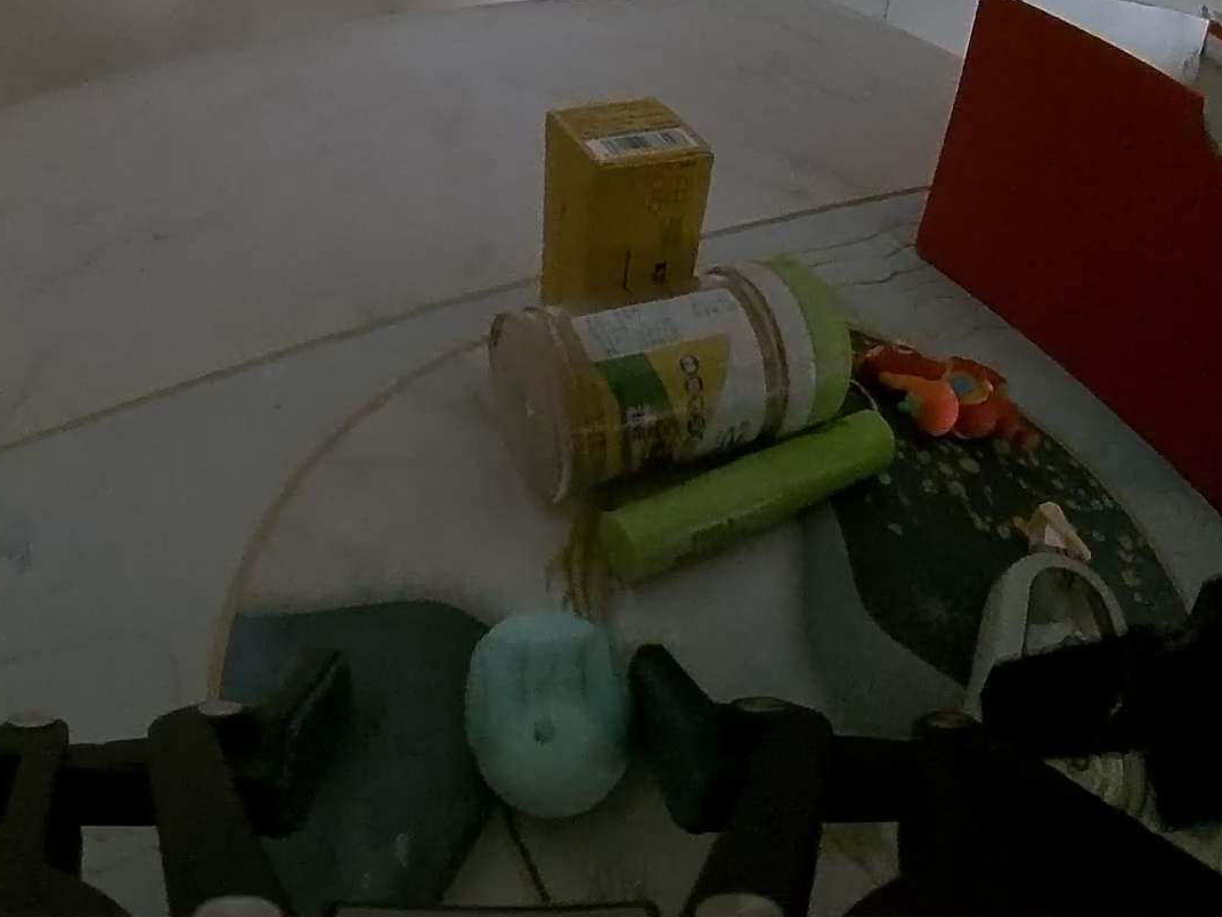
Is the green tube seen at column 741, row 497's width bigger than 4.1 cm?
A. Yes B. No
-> B. No
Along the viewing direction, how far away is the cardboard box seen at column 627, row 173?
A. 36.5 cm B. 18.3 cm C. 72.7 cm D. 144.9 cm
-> B. 18.3 cm
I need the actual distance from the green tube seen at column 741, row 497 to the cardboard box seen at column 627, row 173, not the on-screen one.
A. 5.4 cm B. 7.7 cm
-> B. 7.7 cm
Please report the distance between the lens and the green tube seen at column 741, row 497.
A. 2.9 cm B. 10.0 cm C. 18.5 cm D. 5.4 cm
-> C. 18.5 cm
